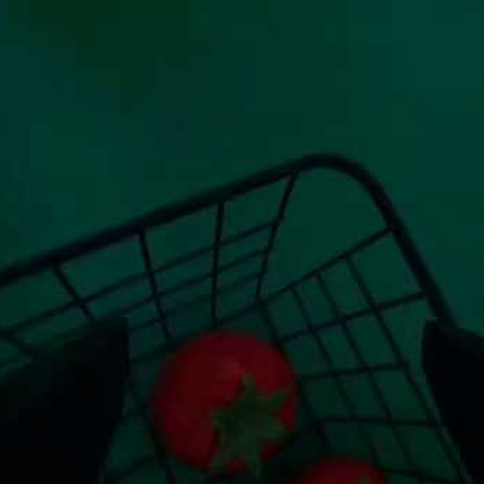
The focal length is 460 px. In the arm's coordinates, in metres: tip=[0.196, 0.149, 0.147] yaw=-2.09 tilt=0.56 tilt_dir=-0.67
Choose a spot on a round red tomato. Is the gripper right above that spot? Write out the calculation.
Round red tomato: pixel (225, 389)
Going straight down, the gripper lands at: (237, 341)
Offset right in the image ~ -0.006 m
Offset up in the image ~ -0.020 m
Image right, in the arm's axes = (cos(yaw), sin(yaw)) = (cos(-2.09), sin(-2.09)) = (-0.496, -0.868)
Image up, in the arm's axes = (-sin(yaw), cos(yaw)) = (0.868, -0.496)
Move = offset right * image right + offset up * image up = -0.006 * (-0.496, -0.868) + (-0.020) * (0.868, -0.496) = (-0.014, 0.015) m
New position = tip + move = (0.196, 0.149) + (-0.014, 0.015) = (0.182, 0.164) m
Length of the move = sqrt((-0.014)**2 + 0.015**2) = 0.021 m
Lined up (within 0.02 m)? 0.021 >= 0.02, so no
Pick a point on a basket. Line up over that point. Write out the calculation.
Basket: pixel (282, 261)
Going straight down, the gripper lands at: (237, 341)
Offset right in the image ~ 0.033 m
Offset up in the image ~ 0.049 m
Image right, in the arm's axes = (cos(yaw), sin(yaw)) = (cos(-2.09), sin(-2.09)) = (-0.496, -0.868)
Image up, in the arm's axes = (-sin(yaw), cos(yaw)) = (0.868, -0.496)
Move = offset right * image right + offset up * image up = 0.033 * (-0.496, -0.868) + 0.049 * (0.868, -0.496) = (0.026, -0.053) m
New position = tip + move = (0.196, 0.149) + (0.026, -0.053) = (0.222, 0.096) m
Length of the move = sqrt(0.026**2 + (-0.053)**2) = 0.059 m
Lined up before the move (within 0.02 m)? 0.059 >= 0.02, so no
